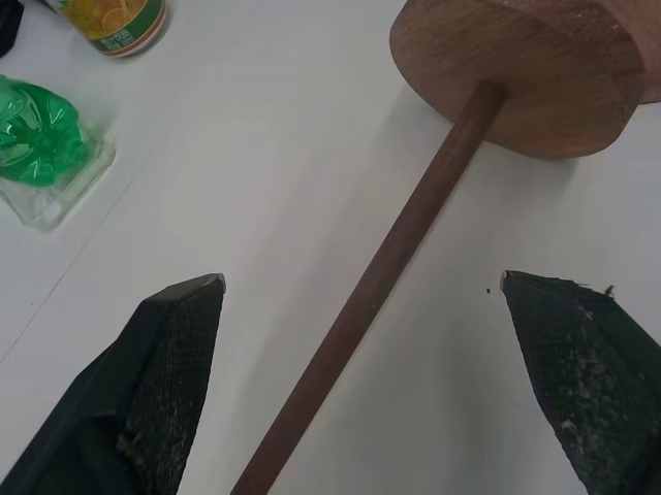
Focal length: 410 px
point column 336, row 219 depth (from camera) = 20.3 centimetres
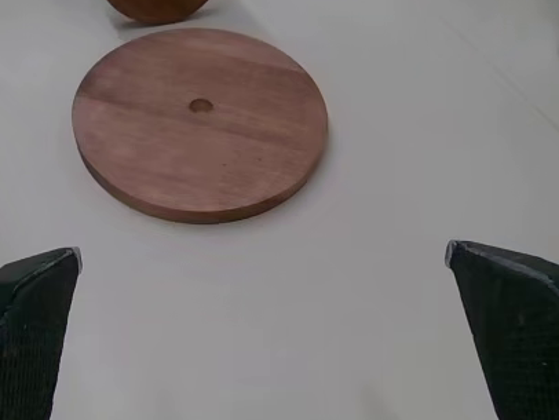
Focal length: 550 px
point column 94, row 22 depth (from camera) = 34.8 centimetres
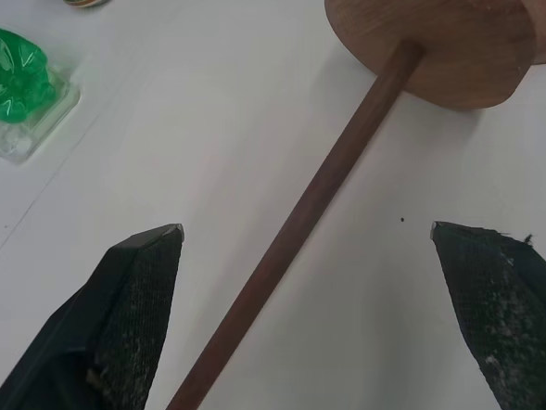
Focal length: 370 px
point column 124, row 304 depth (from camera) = 6.6 centimetres
